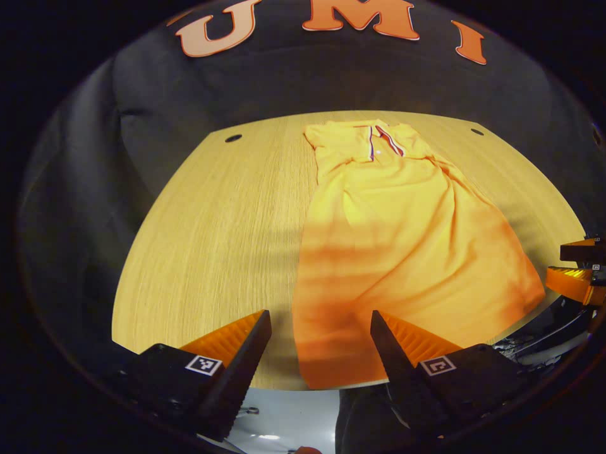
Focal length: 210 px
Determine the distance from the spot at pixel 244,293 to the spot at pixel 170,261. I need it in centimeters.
Best guess: 14.8 centimeters.
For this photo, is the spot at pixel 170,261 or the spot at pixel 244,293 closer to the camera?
The spot at pixel 244,293 is in front.
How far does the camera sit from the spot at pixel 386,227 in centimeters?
It's about 23.4 centimeters away.
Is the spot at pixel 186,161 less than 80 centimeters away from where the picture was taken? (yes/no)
yes
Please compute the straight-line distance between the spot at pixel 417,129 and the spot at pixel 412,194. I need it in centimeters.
Estimated: 36.4 centimeters.
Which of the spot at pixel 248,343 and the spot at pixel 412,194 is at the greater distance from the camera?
The spot at pixel 412,194 lies farther out.
